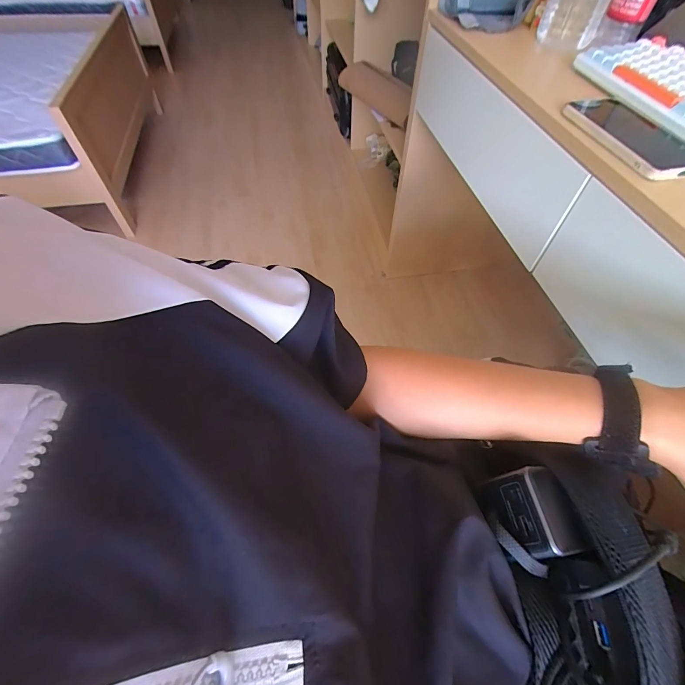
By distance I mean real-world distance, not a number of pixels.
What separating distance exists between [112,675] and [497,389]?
0.249 meters

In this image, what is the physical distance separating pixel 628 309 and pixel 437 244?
0.948 metres

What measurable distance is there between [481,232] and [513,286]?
22.6 cm

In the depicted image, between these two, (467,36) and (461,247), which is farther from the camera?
(461,247)

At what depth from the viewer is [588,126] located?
39.3 centimetres

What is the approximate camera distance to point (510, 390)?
0.834ft

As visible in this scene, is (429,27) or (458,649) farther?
(429,27)

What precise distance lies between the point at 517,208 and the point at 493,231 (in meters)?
0.172

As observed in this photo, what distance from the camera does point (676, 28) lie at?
0.573 meters

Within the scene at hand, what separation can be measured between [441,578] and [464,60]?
0.903 metres

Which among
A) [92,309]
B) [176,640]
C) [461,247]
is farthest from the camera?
[461,247]

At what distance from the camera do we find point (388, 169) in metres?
1.500

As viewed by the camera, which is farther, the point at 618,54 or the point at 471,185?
the point at 471,185

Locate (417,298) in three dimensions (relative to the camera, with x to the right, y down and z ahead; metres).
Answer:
(0.299, -0.177, 1.346)

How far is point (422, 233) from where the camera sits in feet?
4.031

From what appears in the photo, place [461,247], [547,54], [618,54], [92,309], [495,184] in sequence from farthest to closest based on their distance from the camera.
[461,247] → [495,184] → [547,54] → [618,54] → [92,309]

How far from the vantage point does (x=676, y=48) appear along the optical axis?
46.3 centimetres

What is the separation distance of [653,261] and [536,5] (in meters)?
0.610

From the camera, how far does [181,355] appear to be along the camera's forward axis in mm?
177

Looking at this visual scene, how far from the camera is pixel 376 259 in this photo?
4.416 ft

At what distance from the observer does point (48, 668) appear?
0.337 feet

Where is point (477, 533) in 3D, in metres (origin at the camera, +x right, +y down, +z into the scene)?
(0.086, 0.120, 0.217)

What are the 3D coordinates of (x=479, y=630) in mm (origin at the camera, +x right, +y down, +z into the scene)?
(82, 171, 206)
